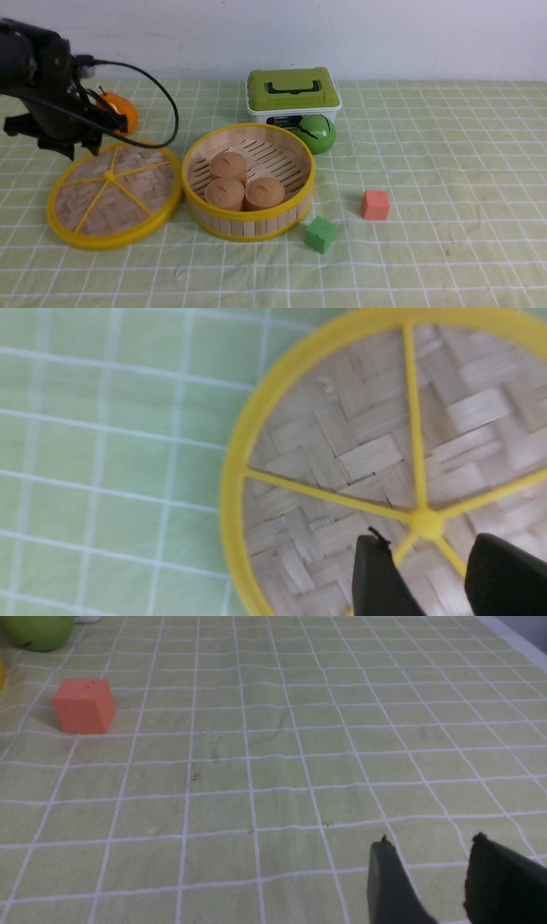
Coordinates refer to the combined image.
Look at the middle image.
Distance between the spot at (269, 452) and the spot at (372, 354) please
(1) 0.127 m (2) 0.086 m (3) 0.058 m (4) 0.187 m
2

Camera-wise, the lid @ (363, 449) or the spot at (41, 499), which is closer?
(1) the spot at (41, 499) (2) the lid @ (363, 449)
2

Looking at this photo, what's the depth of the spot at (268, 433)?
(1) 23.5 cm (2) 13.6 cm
1

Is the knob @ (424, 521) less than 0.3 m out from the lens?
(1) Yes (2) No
1

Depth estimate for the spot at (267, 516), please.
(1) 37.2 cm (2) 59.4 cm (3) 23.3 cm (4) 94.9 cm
3

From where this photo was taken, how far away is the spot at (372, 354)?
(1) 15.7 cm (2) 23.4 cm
2

